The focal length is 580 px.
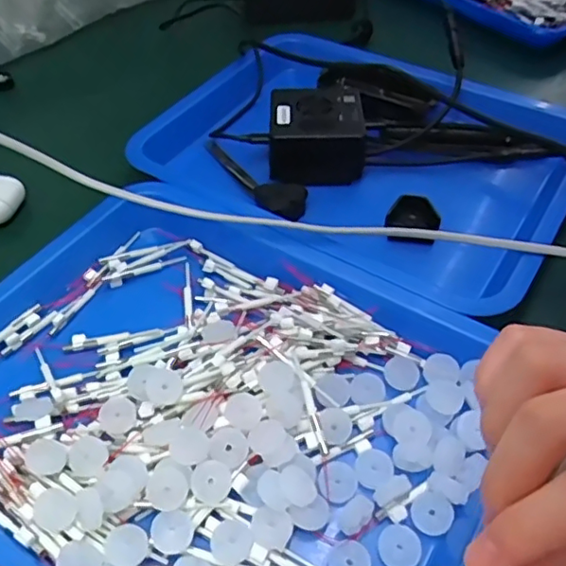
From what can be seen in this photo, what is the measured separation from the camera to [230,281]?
41.6 cm

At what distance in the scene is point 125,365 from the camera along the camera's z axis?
0.364m

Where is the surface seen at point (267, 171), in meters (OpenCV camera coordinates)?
(-0.014, -0.094, 0.495)

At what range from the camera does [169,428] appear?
322 mm

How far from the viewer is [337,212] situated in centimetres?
48.9

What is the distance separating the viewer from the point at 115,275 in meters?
0.414

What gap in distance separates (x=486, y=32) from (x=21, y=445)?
647 millimetres

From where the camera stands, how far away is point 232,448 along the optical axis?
0.316m

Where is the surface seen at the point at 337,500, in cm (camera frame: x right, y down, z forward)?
(2.9, 11.7, 31.9)

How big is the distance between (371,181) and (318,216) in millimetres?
59

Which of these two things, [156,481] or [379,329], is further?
[379,329]

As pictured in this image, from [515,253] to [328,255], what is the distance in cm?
12.5

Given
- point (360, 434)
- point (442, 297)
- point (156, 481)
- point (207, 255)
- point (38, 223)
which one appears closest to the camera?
point (156, 481)

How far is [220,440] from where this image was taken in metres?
0.316

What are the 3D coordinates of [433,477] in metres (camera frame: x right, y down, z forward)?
(0.080, 0.104, 0.318)

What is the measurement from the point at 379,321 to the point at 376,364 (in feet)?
0.094

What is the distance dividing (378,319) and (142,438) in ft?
0.540

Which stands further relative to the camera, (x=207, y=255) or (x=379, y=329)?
(x=207, y=255)

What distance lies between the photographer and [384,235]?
1.339ft

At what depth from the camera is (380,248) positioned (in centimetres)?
40.4

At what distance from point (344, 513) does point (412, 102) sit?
40.1cm

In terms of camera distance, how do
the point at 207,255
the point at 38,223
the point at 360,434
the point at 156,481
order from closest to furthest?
the point at 156,481 → the point at 360,434 → the point at 207,255 → the point at 38,223

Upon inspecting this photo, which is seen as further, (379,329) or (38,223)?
(38,223)
